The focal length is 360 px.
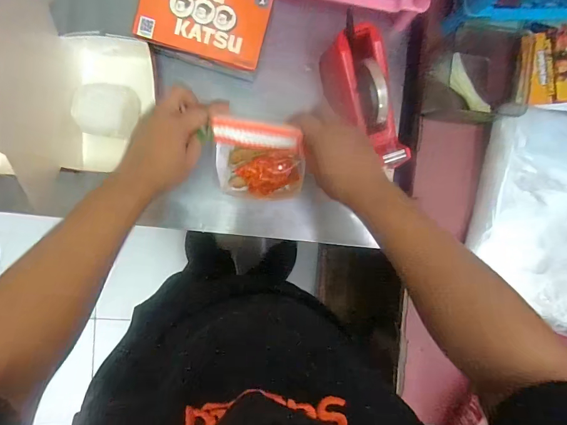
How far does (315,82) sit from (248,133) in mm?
197

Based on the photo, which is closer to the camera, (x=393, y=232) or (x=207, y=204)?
(x=393, y=232)

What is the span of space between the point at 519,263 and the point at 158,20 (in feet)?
2.129

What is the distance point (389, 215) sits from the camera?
0.377 metres

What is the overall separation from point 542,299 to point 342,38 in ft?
1.565

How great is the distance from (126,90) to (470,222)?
21.45 inches

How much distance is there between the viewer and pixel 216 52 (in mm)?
494

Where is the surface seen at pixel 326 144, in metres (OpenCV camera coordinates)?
(0.049, -0.077, 0.404)

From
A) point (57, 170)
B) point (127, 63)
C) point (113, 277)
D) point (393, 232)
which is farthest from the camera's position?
point (113, 277)

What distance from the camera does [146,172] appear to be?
393 millimetres

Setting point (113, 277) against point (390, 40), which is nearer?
point (390, 40)

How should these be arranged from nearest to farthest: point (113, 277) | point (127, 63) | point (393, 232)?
1. point (393, 232)
2. point (127, 63)
3. point (113, 277)

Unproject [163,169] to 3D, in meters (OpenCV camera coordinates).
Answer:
(-0.134, -0.049, 0.405)

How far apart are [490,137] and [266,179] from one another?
1.109 feet

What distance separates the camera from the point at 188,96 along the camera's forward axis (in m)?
0.424

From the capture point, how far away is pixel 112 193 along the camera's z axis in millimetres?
374

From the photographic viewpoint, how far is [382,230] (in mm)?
385

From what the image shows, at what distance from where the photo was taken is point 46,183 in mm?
453

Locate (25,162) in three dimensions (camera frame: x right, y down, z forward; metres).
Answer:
(-0.292, -0.057, 0.409)

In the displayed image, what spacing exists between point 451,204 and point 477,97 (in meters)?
0.165

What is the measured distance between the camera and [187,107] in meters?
0.422

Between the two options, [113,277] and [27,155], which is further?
[113,277]

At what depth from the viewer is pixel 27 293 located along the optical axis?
1.028 feet
